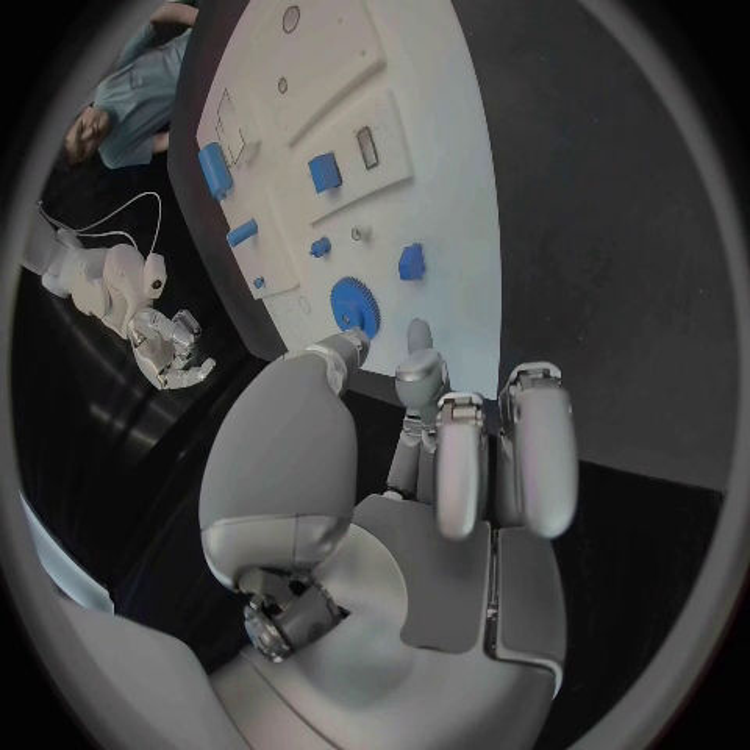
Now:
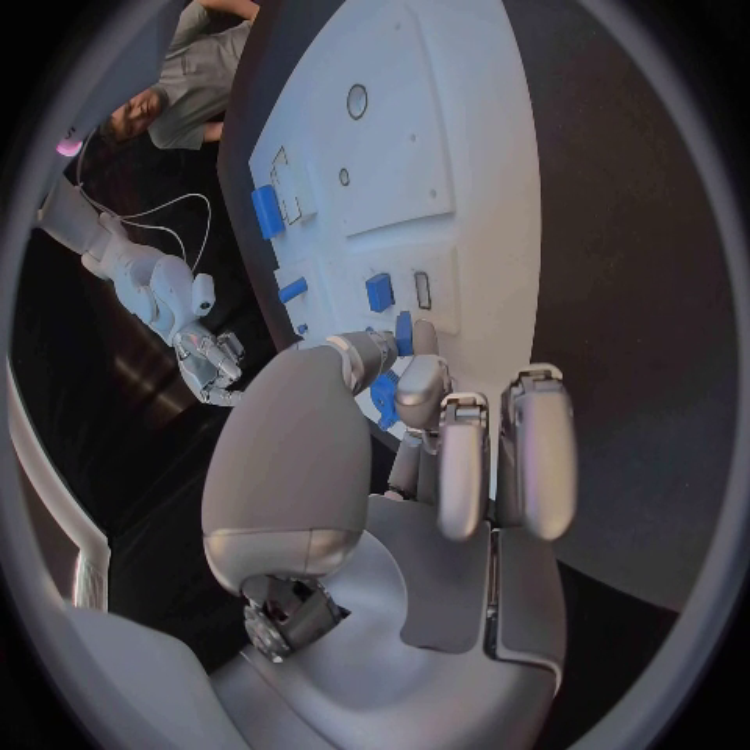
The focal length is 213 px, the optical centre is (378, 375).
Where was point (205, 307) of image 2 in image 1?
[157, 286]
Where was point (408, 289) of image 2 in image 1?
[353, 156]
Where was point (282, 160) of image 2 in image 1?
[225, 104]
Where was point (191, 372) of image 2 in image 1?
[146, 358]
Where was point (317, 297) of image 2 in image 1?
[269, 234]
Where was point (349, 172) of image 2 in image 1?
[287, 79]
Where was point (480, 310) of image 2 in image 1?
[429, 141]
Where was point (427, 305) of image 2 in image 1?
[374, 161]
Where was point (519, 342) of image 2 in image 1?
[479, 158]
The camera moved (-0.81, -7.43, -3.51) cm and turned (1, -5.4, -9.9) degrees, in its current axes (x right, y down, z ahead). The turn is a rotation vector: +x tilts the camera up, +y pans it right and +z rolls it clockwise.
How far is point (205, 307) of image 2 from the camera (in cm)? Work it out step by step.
Same point in image 1: (157, 286)
Lens distortion: too large to triangulate
Depth by eye ≈ 26.6 cm
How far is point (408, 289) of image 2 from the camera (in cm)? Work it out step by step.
Same point in image 1: (353, 156)
Lens distortion: too large to triangulate
Depth by eye ≈ 16.3 cm
